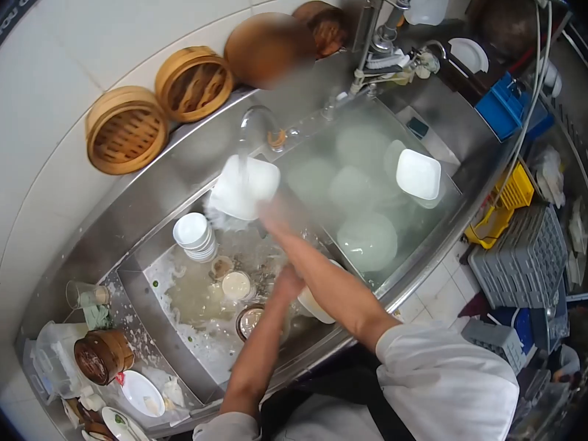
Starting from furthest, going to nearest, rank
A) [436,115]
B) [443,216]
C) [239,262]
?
[436,115]
[239,262]
[443,216]

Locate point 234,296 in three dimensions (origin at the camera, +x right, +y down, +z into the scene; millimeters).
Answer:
(-189, 242, 677)

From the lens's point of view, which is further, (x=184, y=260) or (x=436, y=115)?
(x=436, y=115)

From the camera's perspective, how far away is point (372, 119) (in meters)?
0.664

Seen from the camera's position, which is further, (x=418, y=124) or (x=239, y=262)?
(x=418, y=124)

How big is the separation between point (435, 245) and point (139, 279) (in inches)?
39.49

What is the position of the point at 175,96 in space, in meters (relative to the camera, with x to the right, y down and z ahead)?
(-0.218, -0.227, 0.332)

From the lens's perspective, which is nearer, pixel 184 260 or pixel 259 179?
pixel 259 179

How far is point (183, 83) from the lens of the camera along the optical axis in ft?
1.043

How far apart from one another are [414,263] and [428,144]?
68.7 cm

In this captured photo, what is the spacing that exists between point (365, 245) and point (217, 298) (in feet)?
1.577

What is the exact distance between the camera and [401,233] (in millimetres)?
643

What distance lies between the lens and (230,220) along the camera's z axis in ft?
1.610

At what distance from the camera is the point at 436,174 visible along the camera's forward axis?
0.604 meters

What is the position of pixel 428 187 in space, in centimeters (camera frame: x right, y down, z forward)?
(41.0, -9.8, 60.0)

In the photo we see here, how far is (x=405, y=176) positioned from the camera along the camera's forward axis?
1.995 ft

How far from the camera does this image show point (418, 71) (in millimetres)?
685

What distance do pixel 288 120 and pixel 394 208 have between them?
1.345 feet

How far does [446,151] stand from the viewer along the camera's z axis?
92.4 centimetres

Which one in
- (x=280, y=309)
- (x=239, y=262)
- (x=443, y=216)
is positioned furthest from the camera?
(x=239, y=262)

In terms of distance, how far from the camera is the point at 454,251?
4.376 ft

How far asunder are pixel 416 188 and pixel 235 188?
505mm

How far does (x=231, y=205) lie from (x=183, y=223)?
214 millimetres
